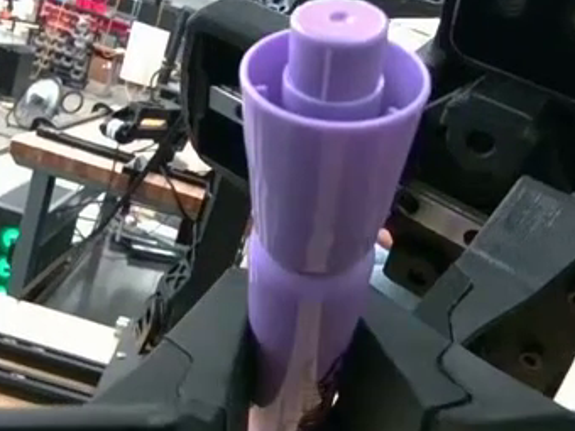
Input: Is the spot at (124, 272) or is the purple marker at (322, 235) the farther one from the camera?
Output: spot at (124, 272)
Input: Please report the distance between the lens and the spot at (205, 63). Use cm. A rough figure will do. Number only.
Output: 17
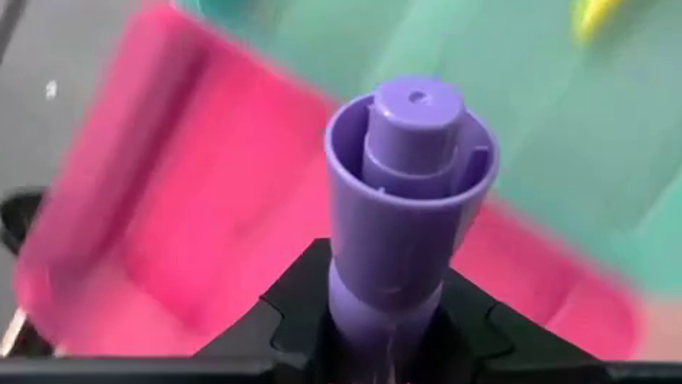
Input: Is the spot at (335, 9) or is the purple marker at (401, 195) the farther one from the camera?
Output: spot at (335, 9)
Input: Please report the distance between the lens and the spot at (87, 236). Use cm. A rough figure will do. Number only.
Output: 26
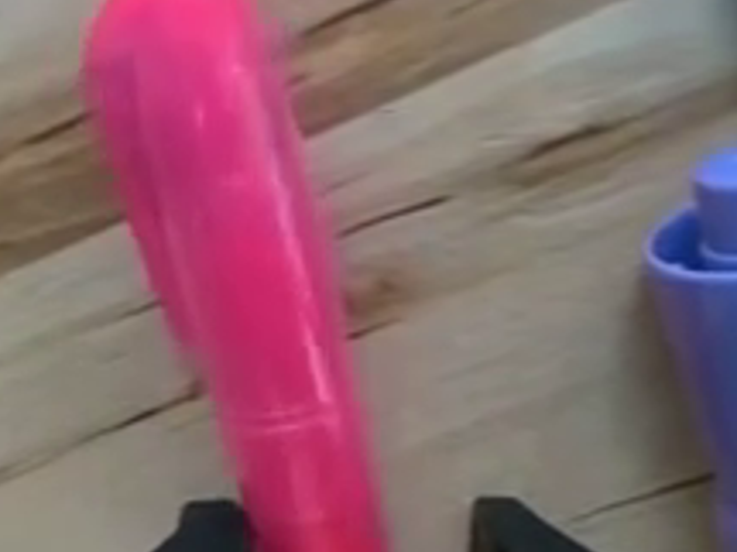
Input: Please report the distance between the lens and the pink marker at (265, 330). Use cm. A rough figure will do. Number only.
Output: 9
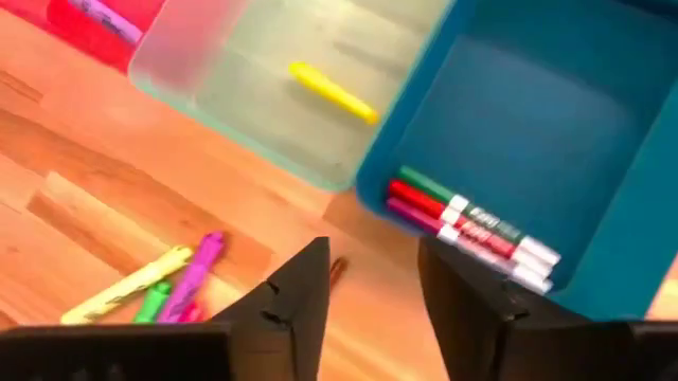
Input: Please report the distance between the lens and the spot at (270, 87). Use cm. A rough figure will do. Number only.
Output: 30
